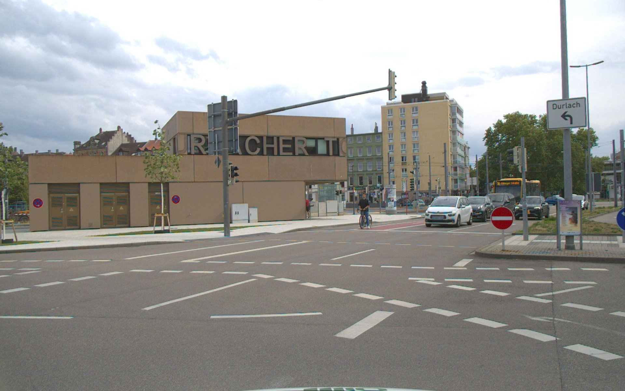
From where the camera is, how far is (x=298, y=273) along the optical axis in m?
10.7

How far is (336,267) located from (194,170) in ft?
87.8

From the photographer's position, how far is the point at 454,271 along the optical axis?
36.1 ft

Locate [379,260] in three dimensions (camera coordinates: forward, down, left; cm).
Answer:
(1290, 160, -152)

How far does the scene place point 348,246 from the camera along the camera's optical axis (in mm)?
16570

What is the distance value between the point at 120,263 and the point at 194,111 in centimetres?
2513

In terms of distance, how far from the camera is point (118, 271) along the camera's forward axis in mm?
11139

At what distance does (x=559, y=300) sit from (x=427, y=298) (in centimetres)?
190

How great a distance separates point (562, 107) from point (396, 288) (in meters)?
8.17

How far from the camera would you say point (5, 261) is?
14.2 m

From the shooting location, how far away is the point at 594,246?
14408 millimetres

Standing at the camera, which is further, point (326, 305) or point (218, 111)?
point (218, 111)

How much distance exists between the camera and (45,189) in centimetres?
3287

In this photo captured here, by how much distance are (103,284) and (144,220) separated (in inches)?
1060

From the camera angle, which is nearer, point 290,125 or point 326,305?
point 326,305

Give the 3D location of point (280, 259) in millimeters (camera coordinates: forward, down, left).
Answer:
(13210, 1608, 938)

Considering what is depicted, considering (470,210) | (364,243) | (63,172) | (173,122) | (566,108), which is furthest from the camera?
(173,122)

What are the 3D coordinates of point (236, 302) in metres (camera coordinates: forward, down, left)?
(7.73, 1.54, 1.20)

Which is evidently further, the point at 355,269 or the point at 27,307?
the point at 355,269

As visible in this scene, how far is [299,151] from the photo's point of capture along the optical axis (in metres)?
40.0

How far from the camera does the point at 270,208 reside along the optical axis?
1524 inches

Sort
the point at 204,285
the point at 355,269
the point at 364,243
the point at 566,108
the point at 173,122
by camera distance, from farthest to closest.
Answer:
the point at 173,122, the point at 364,243, the point at 566,108, the point at 355,269, the point at 204,285

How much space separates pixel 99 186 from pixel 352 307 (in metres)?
30.6
